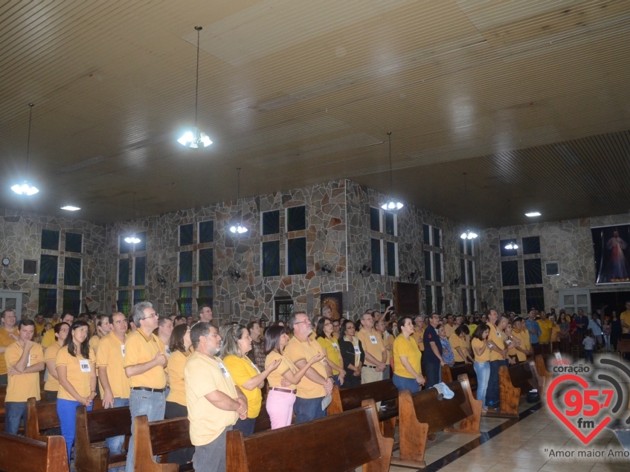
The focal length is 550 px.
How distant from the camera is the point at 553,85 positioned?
8.99 meters

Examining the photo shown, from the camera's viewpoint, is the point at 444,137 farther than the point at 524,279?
No

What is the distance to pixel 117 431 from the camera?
491cm

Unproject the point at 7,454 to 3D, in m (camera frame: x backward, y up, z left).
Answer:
(-3.65, -1.49, 2.09)

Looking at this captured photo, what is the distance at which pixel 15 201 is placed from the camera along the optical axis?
16270 mm

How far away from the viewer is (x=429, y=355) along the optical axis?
28.2 ft

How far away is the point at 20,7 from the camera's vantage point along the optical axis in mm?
6453

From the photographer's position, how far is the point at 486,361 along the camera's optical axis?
28.4ft

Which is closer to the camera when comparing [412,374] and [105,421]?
[105,421]

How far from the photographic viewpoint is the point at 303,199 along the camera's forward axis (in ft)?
51.0

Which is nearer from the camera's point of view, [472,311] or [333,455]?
[333,455]

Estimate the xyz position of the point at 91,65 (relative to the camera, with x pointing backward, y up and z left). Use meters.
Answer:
(-7.90, 2.51, 3.27)

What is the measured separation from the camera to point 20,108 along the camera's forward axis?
30.8 feet

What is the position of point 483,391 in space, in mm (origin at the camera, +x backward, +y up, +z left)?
(-8526, -2407, -2600)

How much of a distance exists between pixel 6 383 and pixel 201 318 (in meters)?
2.95

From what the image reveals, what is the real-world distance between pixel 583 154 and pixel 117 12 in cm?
1090

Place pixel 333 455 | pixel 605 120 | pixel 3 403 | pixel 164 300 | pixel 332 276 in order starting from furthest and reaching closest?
pixel 164 300, pixel 332 276, pixel 605 120, pixel 3 403, pixel 333 455

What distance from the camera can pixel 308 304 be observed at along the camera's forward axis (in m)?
15.0

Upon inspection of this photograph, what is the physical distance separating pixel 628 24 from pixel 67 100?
27.8ft

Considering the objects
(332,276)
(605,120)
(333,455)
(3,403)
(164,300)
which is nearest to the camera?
(333,455)

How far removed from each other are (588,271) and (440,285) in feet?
18.8

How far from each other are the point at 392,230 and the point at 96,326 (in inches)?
415

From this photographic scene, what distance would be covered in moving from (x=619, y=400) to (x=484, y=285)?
14.2m
